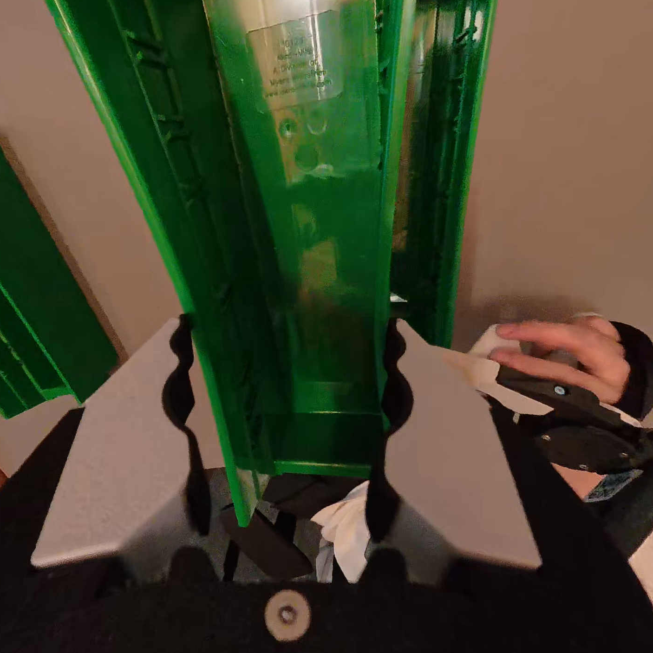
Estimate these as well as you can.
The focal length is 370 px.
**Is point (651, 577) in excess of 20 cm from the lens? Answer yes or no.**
yes

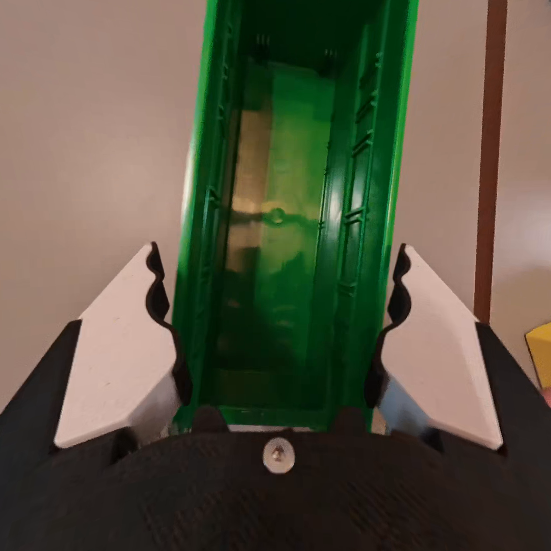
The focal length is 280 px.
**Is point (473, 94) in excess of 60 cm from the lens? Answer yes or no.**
no

